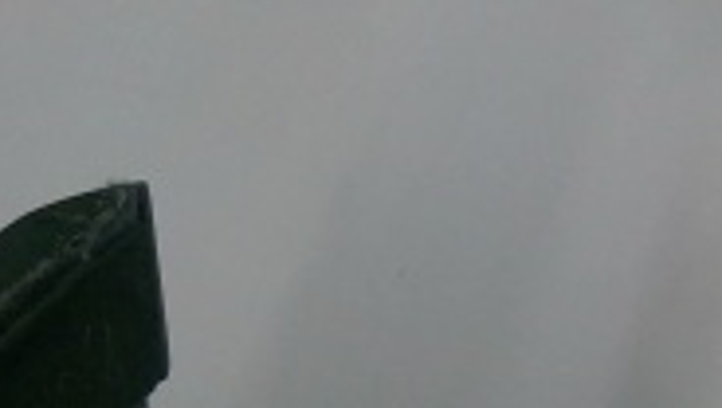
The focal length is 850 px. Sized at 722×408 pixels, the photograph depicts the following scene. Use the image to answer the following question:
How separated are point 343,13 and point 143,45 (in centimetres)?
8.8

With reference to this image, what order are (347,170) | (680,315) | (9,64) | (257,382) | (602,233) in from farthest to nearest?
(9,64)
(347,170)
(257,382)
(602,233)
(680,315)

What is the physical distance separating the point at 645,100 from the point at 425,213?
8.3cm

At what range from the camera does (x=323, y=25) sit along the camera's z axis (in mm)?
342

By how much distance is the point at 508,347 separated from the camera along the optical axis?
25.4cm

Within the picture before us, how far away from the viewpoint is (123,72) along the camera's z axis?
1.207 ft

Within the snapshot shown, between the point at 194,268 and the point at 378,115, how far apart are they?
8.3cm

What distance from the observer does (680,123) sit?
0.266 meters

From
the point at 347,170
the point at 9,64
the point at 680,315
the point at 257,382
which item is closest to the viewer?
the point at 680,315

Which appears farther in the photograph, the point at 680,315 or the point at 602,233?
the point at 602,233

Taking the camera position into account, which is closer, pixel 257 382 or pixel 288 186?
pixel 257 382

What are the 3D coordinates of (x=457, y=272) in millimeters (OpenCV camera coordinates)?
(31, 22, 272)

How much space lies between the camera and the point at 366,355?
270 millimetres

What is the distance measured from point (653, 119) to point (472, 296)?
3.28 inches

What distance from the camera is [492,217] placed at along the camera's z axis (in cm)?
27.6

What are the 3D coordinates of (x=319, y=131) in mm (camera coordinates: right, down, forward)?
(-14, -27, 318)

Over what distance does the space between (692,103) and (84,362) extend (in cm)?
23.8

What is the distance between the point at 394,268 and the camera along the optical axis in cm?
28.0

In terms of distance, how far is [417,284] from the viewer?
0.902 feet

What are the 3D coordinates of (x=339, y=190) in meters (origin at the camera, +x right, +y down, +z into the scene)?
(-0.006, -0.005, 0.303)

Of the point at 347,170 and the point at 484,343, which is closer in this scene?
the point at 484,343

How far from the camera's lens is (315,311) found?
28.4 centimetres

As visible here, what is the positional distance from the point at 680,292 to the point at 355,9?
6.76 inches
